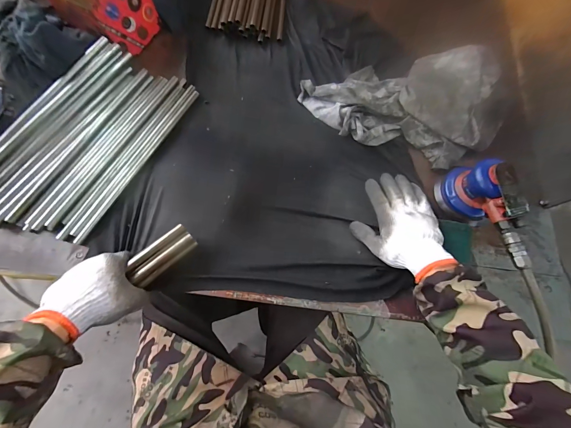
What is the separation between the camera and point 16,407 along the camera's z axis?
24.4 cm

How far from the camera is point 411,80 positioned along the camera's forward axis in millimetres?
538

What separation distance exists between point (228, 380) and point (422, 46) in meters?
1.099

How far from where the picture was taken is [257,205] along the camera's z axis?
48.6cm

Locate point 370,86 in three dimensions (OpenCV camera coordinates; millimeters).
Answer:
(177, -267, 557)

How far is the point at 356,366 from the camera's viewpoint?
1.647 feet

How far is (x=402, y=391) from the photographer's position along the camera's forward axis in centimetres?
101.2

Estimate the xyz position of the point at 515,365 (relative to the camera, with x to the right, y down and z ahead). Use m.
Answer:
(0.258, 0.169, 0.298)

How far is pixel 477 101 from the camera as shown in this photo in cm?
48.6

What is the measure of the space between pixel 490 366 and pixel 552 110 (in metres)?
0.494

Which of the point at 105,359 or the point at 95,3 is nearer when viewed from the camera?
the point at 95,3

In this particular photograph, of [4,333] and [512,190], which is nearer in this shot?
[4,333]

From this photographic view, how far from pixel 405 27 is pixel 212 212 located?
94.5cm

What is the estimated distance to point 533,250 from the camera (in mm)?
469

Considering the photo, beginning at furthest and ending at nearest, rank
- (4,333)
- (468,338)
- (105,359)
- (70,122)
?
1. (105,359)
2. (70,122)
3. (468,338)
4. (4,333)

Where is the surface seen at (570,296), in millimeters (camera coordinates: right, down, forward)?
(1239, 360, 1157)

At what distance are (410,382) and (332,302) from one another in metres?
0.854

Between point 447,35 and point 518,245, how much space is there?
77.4 cm

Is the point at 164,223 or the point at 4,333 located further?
the point at 164,223

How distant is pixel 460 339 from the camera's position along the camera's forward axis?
1.115 feet

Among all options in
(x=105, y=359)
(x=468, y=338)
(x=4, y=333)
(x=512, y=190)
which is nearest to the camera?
(x=4, y=333)

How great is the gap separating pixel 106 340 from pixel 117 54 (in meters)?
0.993

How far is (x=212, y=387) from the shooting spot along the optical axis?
0.471m
